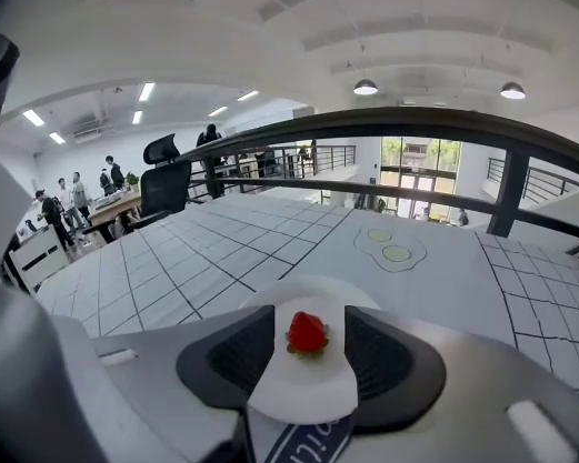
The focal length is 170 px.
The z-distance from the camera to point (197,134) is 5.58 m.
The distance from the camera to point (212,78) is 1.95 m.
Point (388,89) sits 3.67 m from the camera.
